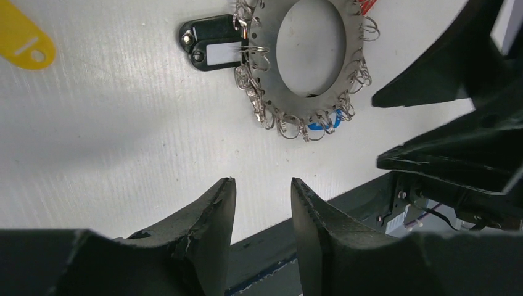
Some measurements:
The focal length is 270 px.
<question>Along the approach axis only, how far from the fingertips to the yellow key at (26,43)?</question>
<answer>Approximately 5.2 centimeters.</answer>
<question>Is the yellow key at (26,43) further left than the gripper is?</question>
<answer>Yes.</answer>
